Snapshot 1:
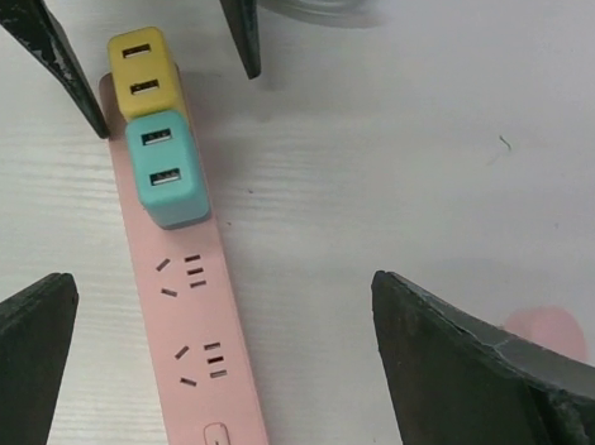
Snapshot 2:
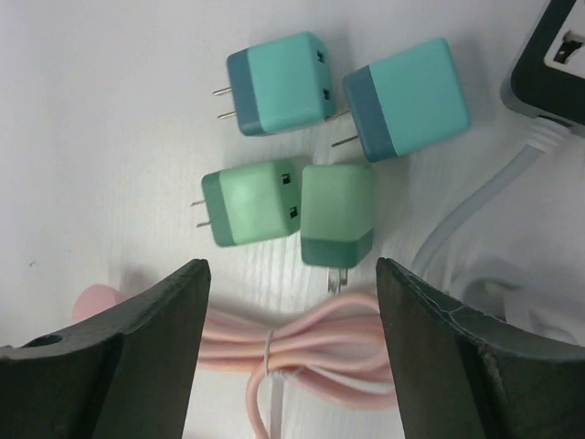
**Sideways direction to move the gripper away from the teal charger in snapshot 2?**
left

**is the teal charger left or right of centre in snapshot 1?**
left

